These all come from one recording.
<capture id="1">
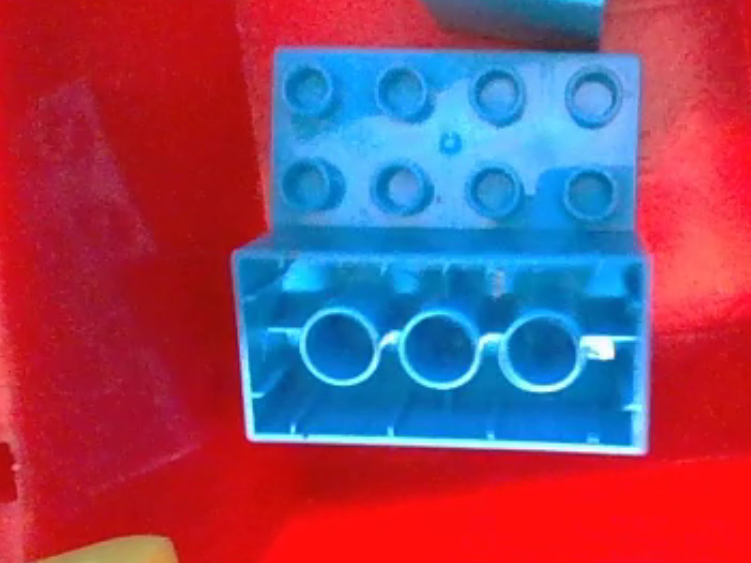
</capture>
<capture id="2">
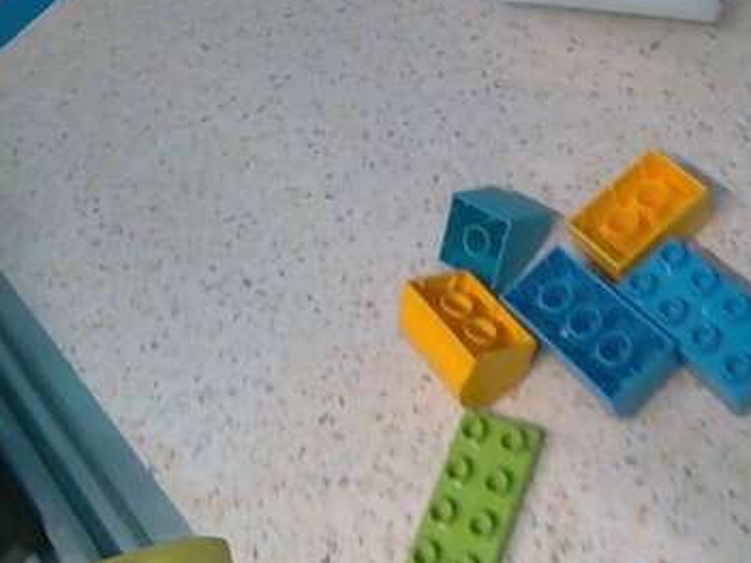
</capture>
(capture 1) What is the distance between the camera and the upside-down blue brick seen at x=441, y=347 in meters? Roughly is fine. 0.13
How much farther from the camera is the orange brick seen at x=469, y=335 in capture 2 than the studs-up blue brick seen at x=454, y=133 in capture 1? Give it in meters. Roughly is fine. 0.18
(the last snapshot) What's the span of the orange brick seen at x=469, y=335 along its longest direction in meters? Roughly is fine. 0.06
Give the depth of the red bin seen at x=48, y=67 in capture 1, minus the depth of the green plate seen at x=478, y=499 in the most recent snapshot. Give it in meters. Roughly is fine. -0.20
